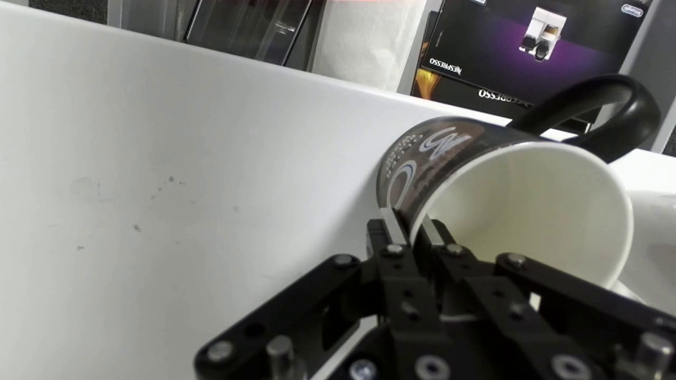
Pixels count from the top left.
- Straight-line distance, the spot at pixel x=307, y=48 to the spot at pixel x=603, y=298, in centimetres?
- 35.1 cm.
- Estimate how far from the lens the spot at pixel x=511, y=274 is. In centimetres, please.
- 11.4 cm.
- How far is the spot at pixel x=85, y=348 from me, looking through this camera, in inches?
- 9.9 in.
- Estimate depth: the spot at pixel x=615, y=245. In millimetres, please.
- 164 mm.
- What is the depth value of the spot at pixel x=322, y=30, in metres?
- 0.361 m.
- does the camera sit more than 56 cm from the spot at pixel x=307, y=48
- No.
